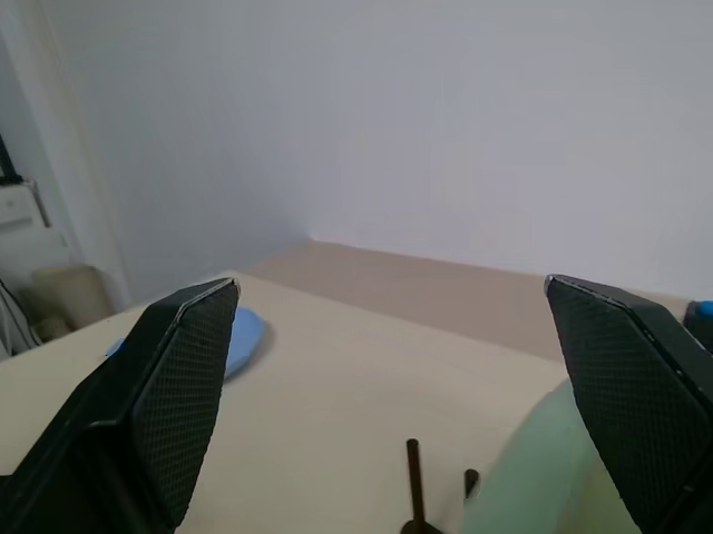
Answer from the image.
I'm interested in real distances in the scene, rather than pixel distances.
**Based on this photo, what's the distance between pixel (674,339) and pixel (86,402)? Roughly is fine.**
Approx. 0.09 m.

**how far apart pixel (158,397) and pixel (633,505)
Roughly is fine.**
Approx. 0.08 m.

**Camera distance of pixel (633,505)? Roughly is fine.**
Approx. 0.07 m.

